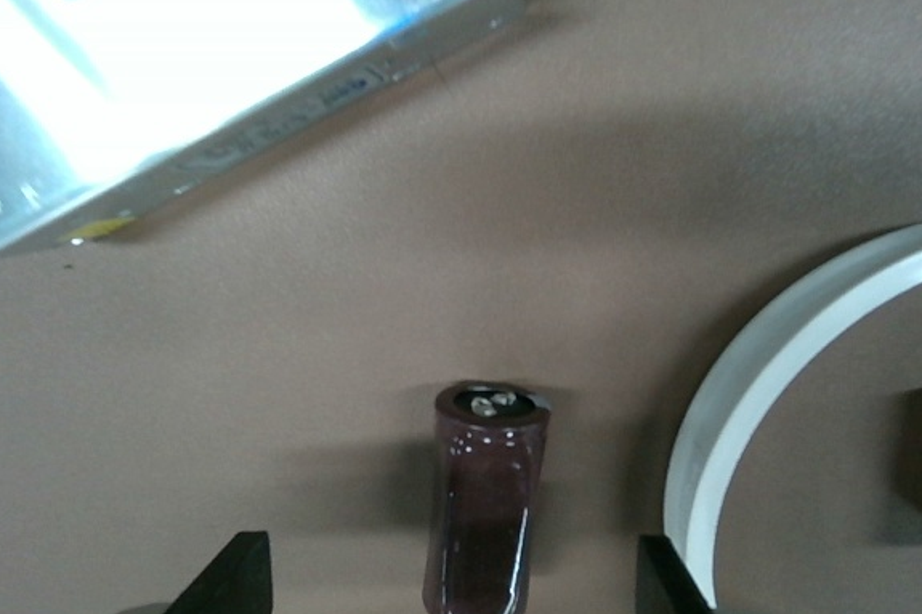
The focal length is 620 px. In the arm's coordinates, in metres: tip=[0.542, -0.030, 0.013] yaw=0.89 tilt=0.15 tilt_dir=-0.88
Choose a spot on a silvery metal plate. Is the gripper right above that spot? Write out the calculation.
Silvery metal plate: at (215, 71)
Spot straight below the gripper: (453, 568)
Gap right in the picture ≈ -0.040 m
Gap up in the picture ≈ 0.121 m
Picture right, in the arm's axes = (cos(yaw), sin(yaw)) = (cos(0.89), sin(0.89)) = (0.629, 0.777)
Picture up, in the arm's axes = (-sin(yaw), cos(yaw)) = (-0.777, 0.629)
Move = gap right × picture right + gap up × picture up = -0.040 × (0.629, 0.777) + 0.121 × (-0.777, 0.629) = (-0.119, 0.045) m
Goal = tip + move = (0.542, -0.030) + (-0.119, 0.045) = (0.423, 0.015) m
Distance to move = √((-0.119)² + 0.045²) = 0.127 m
Lined up (within 0.02 m)? 0.127 ≥ 0.02, so no
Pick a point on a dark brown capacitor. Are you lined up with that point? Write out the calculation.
Dark brown capacitor: at (489, 505)
Spot straight below the gripper: (453, 568)
Gap right in the picture ≈ 0.010 m
Gap up in the picture ≈ 0.021 m
Picture right, in the arm's axes = (cos(yaw), sin(yaw)) = (cos(0.89), sin(0.89)) = (0.629, 0.777)
Picture up, in the arm's axes = (-sin(yaw), cos(yaw)) = (-0.777, 0.629)
Move = gap right × picture right + gap up × picture up = 0.010 × (0.629, 0.777) + 0.021 × (-0.777, 0.629) = (-0.010, 0.021) m
Goal = tip + move = (0.542, -0.030) + (-0.010, 0.021) = (0.532, -0.009) m
Distance to move = √((-0.010)² + 0.021²) = 0.023 m
Lined up (within 0.02 m)? 0.023 ≥ 0.02, so no
